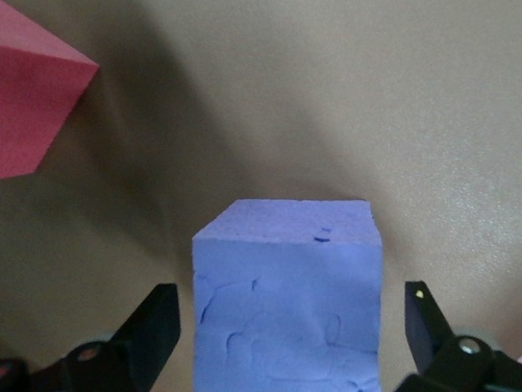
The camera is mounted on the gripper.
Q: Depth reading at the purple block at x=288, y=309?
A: 0.121m.
